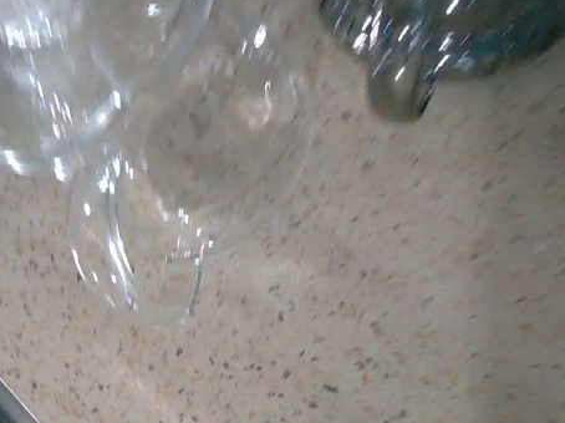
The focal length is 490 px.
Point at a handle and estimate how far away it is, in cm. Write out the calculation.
Pixel: (398, 3)
Opposite edges: (369, 46), (437, 49)
Span in pixels = sqrt((437 - 369)^2 + (49 - 46)^2) = 68 px
Actual span: about 2.3 cm
Distance = focal length * actual span / span in pixels = 490 * 2.3 / 68 = 16.6 cm
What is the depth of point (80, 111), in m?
0.237
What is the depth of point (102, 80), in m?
0.236
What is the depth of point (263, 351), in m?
0.195
